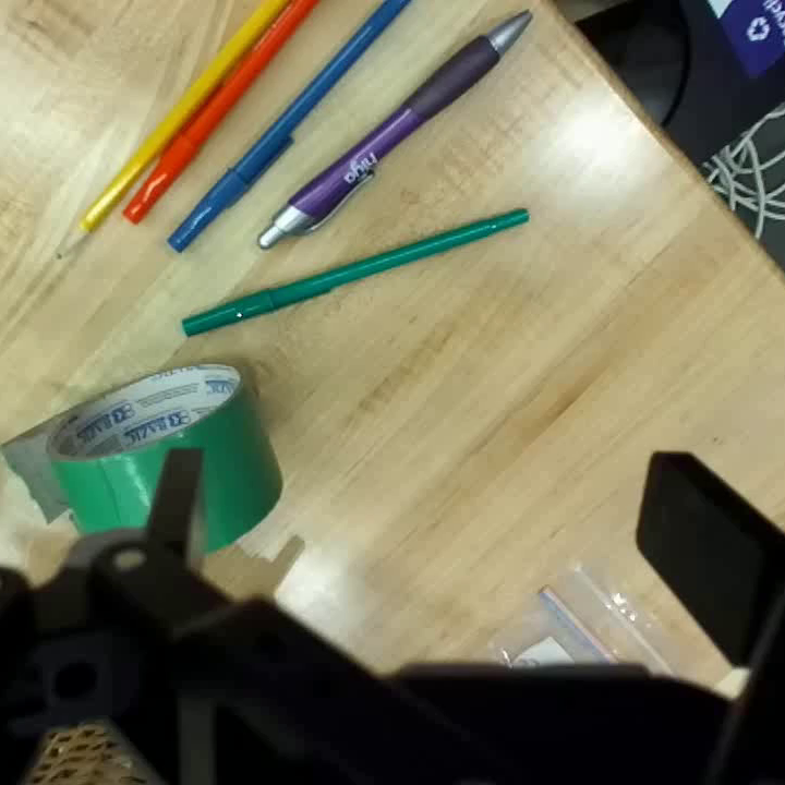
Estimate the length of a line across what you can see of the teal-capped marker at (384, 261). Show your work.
Real size ≈ 15.4 cm
Opposite edges: (183, 329), (528, 213)
Size in pixels = √((528 - 183)² + (329 - 213)²) = 364 px
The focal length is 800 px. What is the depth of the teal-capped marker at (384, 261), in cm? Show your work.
Distance from the camera = focal length × real size / size in pixels = 800 × 15.4 / 364 = 33.8 cm
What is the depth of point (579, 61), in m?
0.324
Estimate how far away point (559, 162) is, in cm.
33.7
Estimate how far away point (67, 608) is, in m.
0.110
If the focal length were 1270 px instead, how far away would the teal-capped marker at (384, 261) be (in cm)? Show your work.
Distance from the camera = focal length × real size / size in pixels = 1270 × 15.4 / 364 = 53.7 cm
